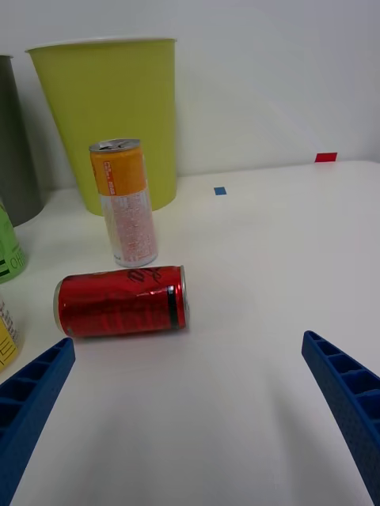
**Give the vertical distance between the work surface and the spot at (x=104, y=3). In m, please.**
0.286 m.

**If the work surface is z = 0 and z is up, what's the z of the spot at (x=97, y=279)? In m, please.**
0.052 m.

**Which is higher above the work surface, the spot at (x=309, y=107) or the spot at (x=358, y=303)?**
The spot at (x=309, y=107).

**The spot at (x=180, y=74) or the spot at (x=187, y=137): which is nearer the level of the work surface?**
The spot at (x=187, y=137).

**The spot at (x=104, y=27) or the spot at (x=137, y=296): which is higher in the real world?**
The spot at (x=104, y=27).

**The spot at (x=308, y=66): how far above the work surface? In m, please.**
0.179 m.

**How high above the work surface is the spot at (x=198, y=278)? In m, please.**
0.000 m.

